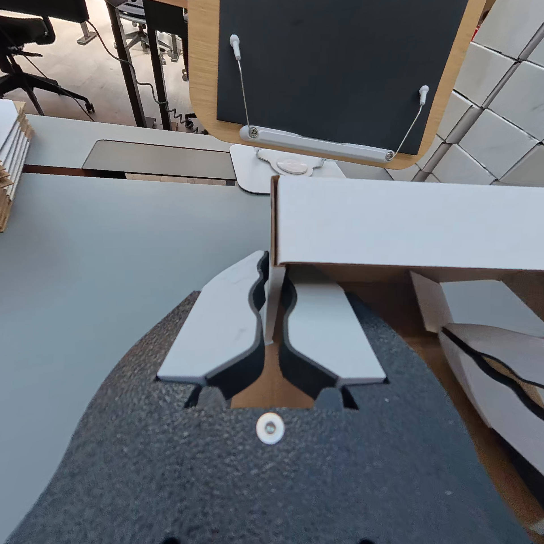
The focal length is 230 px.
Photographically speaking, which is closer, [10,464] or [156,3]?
[10,464]

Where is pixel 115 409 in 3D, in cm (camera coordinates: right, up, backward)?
(-3.8, -3.4, -5.6)

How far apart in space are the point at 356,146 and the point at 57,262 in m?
0.383

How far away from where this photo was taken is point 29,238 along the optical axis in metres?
0.254

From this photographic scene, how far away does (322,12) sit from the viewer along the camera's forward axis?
25.3 centimetres

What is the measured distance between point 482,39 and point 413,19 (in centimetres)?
17.5

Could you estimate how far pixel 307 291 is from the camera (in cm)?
9.4

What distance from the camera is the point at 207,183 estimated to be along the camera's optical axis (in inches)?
15.00

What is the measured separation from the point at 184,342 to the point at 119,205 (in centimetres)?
31.9

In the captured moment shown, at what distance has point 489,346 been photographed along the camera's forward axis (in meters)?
0.132

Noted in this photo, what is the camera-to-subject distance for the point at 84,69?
7.565 ft

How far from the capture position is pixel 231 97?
27.1 cm

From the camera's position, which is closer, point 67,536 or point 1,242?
point 67,536

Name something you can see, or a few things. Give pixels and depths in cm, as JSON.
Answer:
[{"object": "grey table", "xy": [118, 265], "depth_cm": 25.5}, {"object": "cardboard box", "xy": [406, 223], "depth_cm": 8.9}]

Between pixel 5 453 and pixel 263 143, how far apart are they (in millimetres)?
361

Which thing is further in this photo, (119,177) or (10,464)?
(119,177)

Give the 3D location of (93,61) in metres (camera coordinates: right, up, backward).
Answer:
(-1.929, 2.276, -2.472)

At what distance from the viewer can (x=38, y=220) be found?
27.1cm
